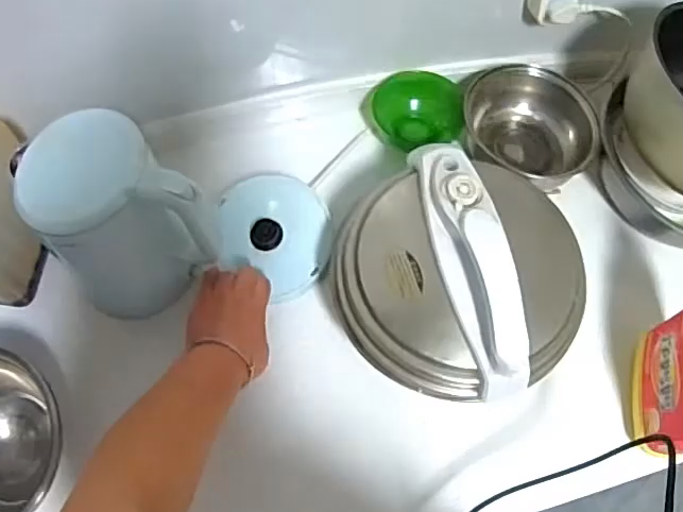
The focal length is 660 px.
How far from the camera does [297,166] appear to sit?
801 mm

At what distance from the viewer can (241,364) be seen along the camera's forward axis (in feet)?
1.950

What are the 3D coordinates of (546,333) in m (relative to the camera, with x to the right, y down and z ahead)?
(0.194, 0.071, 0.596)

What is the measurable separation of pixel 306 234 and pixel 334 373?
6.32 inches

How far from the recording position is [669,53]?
0.800 m

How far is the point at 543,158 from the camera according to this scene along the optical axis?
2.705ft

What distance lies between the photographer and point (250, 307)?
0.646m

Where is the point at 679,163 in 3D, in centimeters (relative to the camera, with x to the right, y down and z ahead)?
(34.7, -11.0, 61.8)

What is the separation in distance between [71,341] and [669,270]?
2.398 feet

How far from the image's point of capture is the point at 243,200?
76.7cm

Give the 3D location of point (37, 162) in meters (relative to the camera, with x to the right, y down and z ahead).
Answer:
(-0.277, -0.096, 0.551)

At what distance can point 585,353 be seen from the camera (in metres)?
0.719

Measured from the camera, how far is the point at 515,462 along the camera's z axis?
659 mm

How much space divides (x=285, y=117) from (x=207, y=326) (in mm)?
306

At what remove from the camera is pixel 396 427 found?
0.675 m
